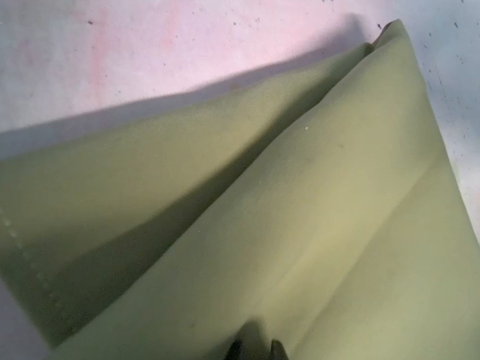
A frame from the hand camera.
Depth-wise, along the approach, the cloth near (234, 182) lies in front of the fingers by 22 mm.
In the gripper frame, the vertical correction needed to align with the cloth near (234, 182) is 51 mm up.
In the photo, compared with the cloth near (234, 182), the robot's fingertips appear lower.
